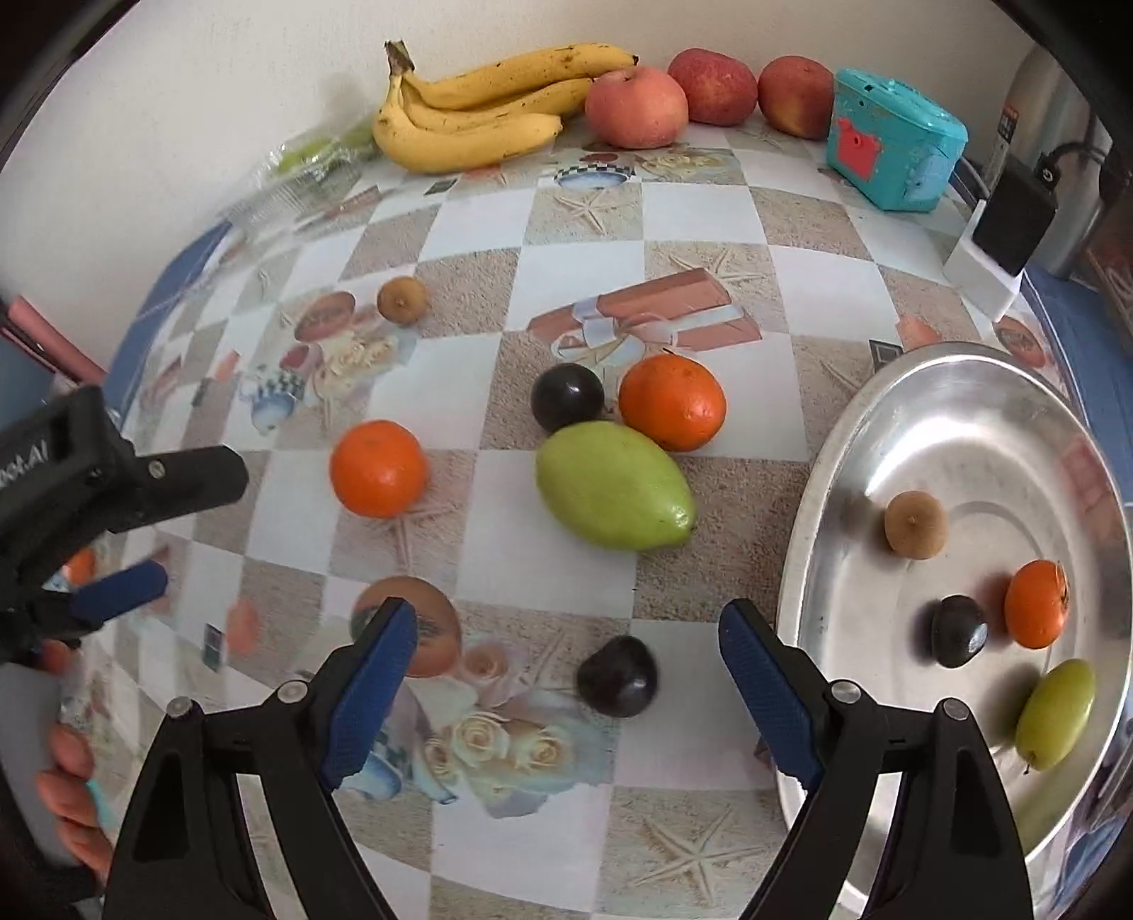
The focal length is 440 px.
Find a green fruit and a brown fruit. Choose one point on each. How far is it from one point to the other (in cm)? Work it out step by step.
Green fruit: pixel (611, 487), depth ≈ 12.6 cm
Brown fruit: pixel (914, 515), depth ≈ 11.4 cm
Gap across the image ≈ 10.8 cm
Depth gap = 12.6 - 11.4 = 1.2 cm
Straight-line distance = √(gap across the image² + depth gap²) = √(10.8² + 1.2²) = 10.9 cm
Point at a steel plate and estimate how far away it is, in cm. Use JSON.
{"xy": [855, 611], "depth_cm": 12.6}
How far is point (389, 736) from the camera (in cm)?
14.2
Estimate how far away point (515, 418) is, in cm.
17.9
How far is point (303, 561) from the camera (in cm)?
17.6
